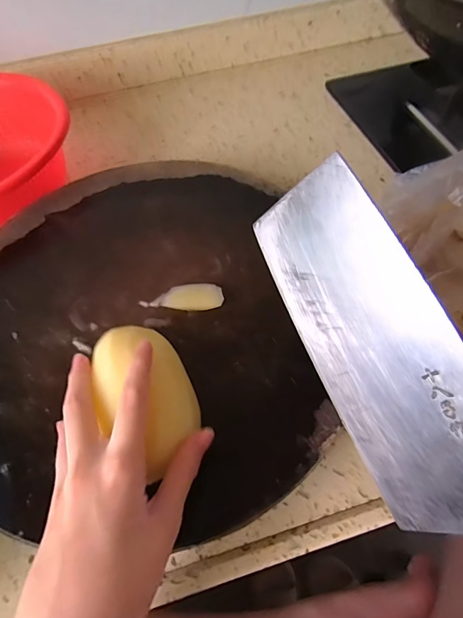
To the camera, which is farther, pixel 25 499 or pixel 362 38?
pixel 362 38

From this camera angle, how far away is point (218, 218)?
36.0 cm

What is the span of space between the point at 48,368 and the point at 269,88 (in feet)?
1.548

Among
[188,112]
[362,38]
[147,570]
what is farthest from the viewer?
[362,38]

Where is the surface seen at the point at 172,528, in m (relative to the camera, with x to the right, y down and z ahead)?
(-0.030, 0.112, 0.204)

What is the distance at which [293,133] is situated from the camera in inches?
19.29

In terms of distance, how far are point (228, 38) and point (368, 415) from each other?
54.1 centimetres

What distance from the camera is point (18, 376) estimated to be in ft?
0.936

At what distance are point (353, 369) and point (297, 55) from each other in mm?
545

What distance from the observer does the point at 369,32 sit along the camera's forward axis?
0.593 meters

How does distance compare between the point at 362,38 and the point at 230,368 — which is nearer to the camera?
the point at 230,368

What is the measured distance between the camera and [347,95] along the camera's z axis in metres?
0.523

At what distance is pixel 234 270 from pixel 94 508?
7.88 inches

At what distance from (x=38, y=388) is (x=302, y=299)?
19.3 centimetres

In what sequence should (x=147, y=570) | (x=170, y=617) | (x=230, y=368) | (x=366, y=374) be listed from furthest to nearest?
(x=170, y=617)
(x=230, y=368)
(x=366, y=374)
(x=147, y=570)

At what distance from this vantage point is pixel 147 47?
53.0 cm

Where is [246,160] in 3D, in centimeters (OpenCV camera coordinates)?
(1.8, -17.6, 47.1)

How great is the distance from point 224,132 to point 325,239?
13.26 inches

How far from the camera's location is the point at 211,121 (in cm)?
51.3

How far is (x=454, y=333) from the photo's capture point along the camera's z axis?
0.188 m

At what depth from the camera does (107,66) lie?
0.534 m

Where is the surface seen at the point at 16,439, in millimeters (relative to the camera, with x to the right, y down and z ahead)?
(-140, 85, 259)

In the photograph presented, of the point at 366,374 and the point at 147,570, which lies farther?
the point at 366,374
